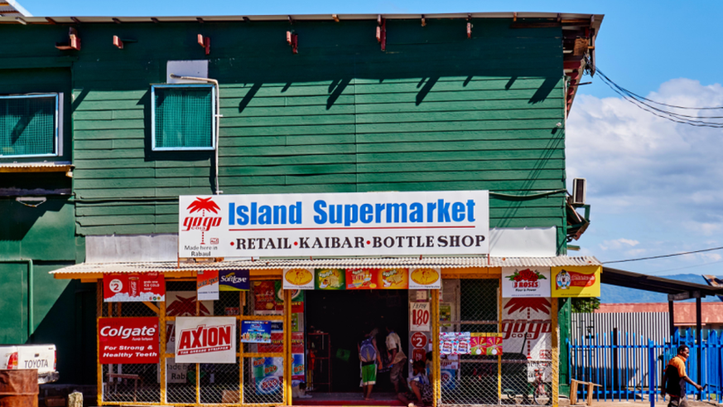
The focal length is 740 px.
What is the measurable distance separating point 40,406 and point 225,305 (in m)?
4.41

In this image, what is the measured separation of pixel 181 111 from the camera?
55.3 feet

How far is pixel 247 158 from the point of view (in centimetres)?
1667

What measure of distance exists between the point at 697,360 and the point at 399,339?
612 cm

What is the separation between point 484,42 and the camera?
1664 cm

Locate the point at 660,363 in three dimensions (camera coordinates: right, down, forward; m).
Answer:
(6.20, 3.31, 15.45)

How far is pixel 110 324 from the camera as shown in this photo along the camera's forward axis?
14.8 m

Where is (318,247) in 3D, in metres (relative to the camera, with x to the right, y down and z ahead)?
(-0.84, 0.86, 14.45)

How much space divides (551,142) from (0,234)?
1262 centimetres

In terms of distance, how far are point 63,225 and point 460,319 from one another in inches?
363

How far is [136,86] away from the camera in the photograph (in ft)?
55.4

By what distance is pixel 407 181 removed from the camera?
1644 cm

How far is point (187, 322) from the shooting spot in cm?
1478

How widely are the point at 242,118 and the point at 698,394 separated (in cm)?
1135

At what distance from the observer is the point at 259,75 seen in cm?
1681

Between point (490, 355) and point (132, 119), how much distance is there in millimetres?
9460

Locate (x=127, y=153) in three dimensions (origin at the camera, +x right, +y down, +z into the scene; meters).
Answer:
(-5.32, -1.13, 16.78)

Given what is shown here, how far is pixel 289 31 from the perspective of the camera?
16.6 m
